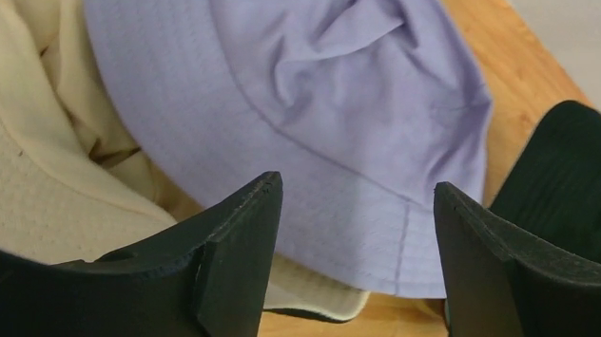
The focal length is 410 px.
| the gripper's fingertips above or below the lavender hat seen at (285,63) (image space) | Below |
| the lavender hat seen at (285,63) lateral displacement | Left 3.6 cm |
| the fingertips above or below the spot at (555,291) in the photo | Above |
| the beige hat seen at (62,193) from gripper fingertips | 12.0 cm |
